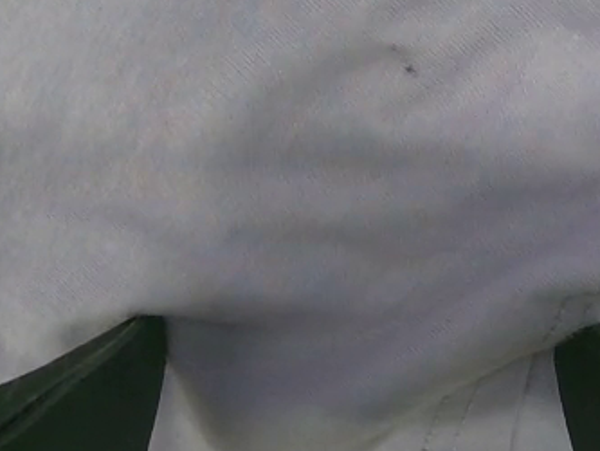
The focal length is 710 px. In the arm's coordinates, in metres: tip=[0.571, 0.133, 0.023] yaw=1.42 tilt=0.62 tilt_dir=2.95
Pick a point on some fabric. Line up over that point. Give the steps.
Fabric: pixel (382, 92)
Where the gripper would land: (357, 325)
Offset right in the picture ≈ 0.004 m
Offset up in the picture ≈ 0.048 m
Picture right, in the arm's axes = (cos(yaw), sin(yaw)) = (cos(1.42), sin(1.42)) = (0.150, 0.989)
Picture up, in the arm's axes = (-sin(yaw), cos(yaw)) = (-0.989, 0.150)
Move = offset right × picture right + offset up × picture up = 0.004 × (0.150, 0.989) + 0.048 × (-0.989, 0.150) = (-0.047, 0.011) m
Target = tip + move = (0.571, 0.133) + (-0.047, 0.011) = (0.524, 0.144) m
Length of the move = √((-0.047)² + 0.011²) = 0.048 m
Lined up before moving (within 0.02 m)? 0.048 ≥ 0.02, so no
